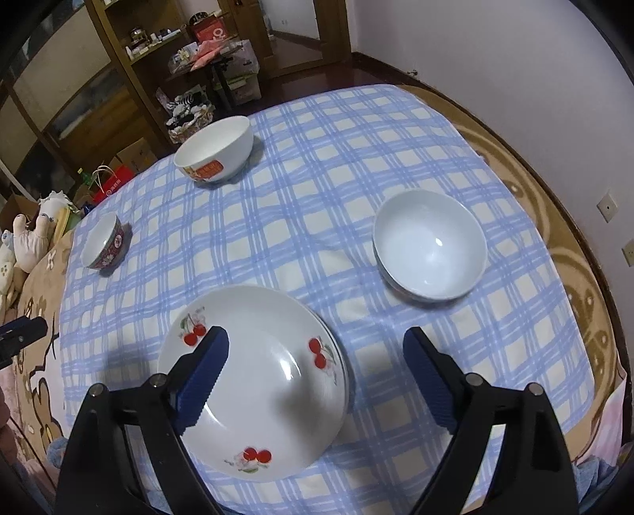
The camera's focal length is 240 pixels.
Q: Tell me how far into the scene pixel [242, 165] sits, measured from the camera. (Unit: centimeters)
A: 34.1 cm
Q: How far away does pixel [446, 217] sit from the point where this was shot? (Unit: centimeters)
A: 21.8 cm
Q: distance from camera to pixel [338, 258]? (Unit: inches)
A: 9.6 in
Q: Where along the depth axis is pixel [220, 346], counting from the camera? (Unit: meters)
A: 0.099 m
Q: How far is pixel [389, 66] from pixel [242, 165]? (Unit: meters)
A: 1.673 m
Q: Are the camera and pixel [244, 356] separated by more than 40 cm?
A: no
